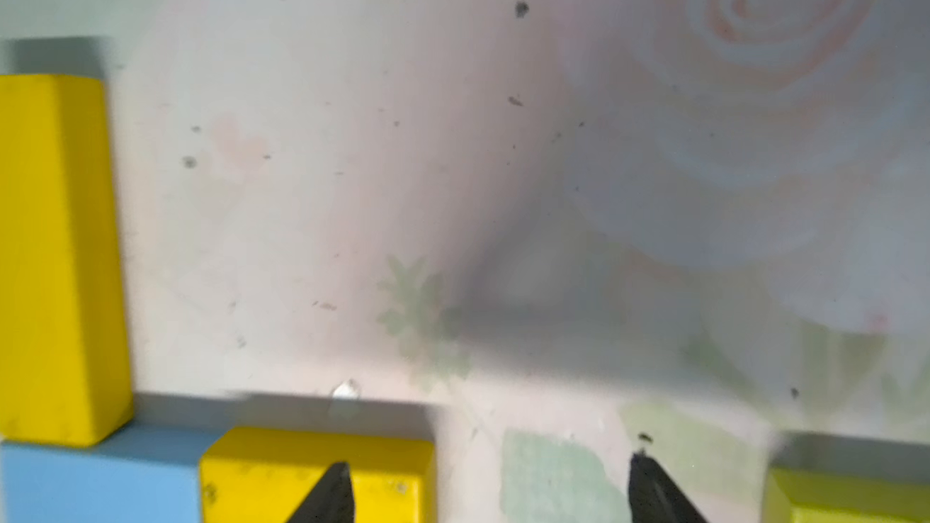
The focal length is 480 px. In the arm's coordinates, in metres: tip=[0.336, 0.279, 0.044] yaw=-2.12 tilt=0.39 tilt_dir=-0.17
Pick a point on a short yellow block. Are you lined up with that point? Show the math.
Short yellow block: pixel (267, 495)
Where the gripper would land: (496, 396)
Gap right in the image ≈ -0.056 m
Gap up in the image ≈ -0.021 m
Image right, in the arm's axes = (cos(yaw), sin(yaw)) = (cos(-2.12), sin(-2.12)) = (-0.522, -0.853)
Image up, in the arm's axes = (-sin(yaw), cos(yaw)) = (0.853, -0.522)
Move = gap right × image right + gap up × image up = -0.056 × (-0.522, -0.853) + (-0.021) × (0.853, -0.522) = (0.011, 0.059) m
New position = tip + move = (0.336, 0.279) + (0.011, 0.059) = (0.347, 0.338) m
Length of the move = √(0.011² + 0.059²) = 0.060 m
Lined up (within 0.02 m)? 0.060 ≥ 0.02, so no
